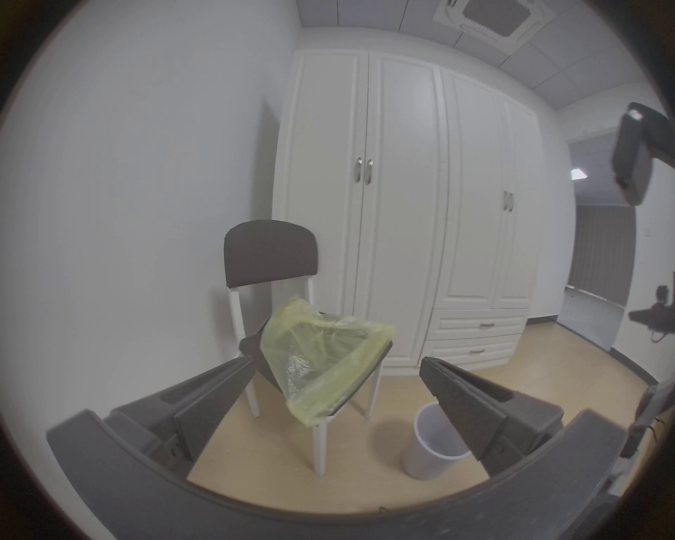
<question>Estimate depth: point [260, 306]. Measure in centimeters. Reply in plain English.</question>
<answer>Point [260, 306] is at a depth of 112.7 centimeters.</answer>
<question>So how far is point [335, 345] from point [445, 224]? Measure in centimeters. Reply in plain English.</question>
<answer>Going straight from point [335, 345] to point [445, 224] covers 70.8 centimeters.</answer>
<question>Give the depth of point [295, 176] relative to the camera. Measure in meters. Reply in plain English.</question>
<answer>From the lens, point [295, 176] is about 0.730 meters away.</answer>
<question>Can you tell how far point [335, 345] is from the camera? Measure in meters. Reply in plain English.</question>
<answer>From the lens, point [335, 345] is about 0.499 meters away.</answer>
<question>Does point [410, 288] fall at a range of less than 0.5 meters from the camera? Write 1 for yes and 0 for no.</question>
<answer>0</answer>
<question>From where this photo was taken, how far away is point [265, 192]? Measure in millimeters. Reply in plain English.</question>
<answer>Point [265, 192] lies at roughly 1067 millimeters from the camera.</answer>
